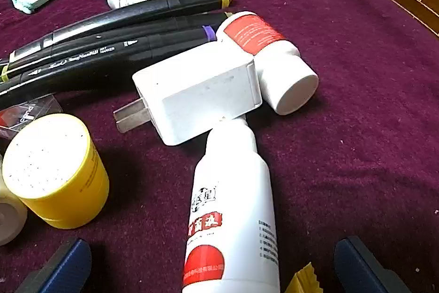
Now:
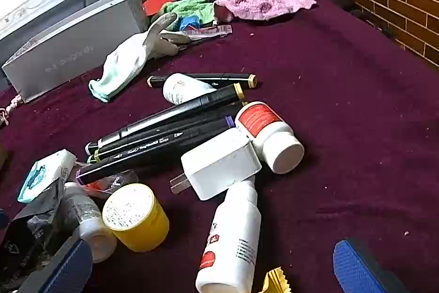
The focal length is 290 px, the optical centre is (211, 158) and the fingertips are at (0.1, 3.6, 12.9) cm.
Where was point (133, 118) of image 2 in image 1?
[63, 25]
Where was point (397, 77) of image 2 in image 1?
[401, 28]
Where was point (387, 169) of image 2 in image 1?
[407, 129]
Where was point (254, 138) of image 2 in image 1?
[254, 58]
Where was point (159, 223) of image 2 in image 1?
[96, 183]
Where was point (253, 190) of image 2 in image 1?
[253, 136]
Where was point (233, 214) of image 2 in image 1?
[236, 176]
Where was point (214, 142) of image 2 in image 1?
[188, 57]
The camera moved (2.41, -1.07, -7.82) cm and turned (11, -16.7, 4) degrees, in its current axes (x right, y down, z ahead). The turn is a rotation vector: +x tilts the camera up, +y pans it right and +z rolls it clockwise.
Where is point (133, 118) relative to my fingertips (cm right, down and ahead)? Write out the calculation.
Match in image 1: (63, 25)
Lens distortion: too large to triangulate
Depth ≈ 32.7 cm
Right of the camera ≈ -9.0 cm
Down from the camera ≈ -4.8 cm
Offset = (right, down, depth) − fingertips = (-9.0, -4.8, 32.7) − (0.1, 3.6, 12.9) = (-9.1, -8.4, 19.8) cm
Would closing now pinch that exact spot? no
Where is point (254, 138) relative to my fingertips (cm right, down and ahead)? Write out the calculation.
Match in image 1: (254, 58)
Lens distortion: small
With the camera's turn undone = (254, 58) rotated by (-11, 16.7, -4) degrees = (337, 106)
Parallax in x = 337 − 254 = 83 px
Pixels from centre = 337 − 211 = 126 px
Depth = (focal length × move right − pixels from centre × move ahead) ÷ parallax = (290 × 2.41 − 126 × (-7.82)) ÷ 83 = (698.9 − (-985.32)) ÷ 83 = 1684.22 ÷ 83 = 20.3 cm
Right of the camera = (x − centre x) × depth ÷ focal length = (254 − 211) × 20.3 ÷ 290 = 3.0 cm
Down from the camera = (y − centre y) × depth ÷ focal length = (138 − 158) × 20.3 ÷ 290 = -1.4 cm
Offset = (right, down, depth) − fingertips = (3.0, -1.4, 20.3) − (0.1, 3.6, 12.9) = (2.9, -5.0, 7.4) cm
Would closing now pinch that exact spot? no
